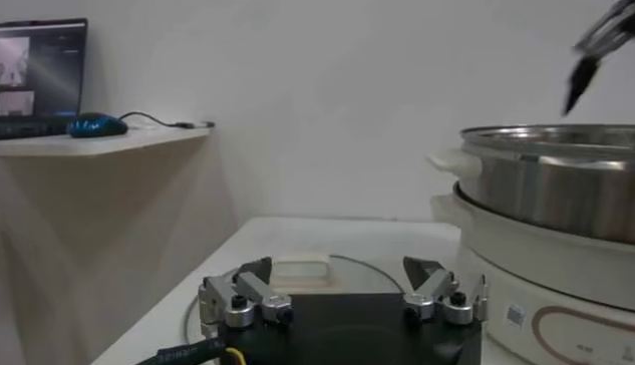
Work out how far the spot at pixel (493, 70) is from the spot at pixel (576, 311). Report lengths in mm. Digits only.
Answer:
515
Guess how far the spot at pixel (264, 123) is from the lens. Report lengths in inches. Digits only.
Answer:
29.1
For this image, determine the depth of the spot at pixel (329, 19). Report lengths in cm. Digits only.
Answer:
67.1
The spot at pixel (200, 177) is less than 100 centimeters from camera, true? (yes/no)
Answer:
yes
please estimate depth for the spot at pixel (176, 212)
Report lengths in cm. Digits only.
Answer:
81.6
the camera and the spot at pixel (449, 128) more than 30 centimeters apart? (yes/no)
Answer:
yes
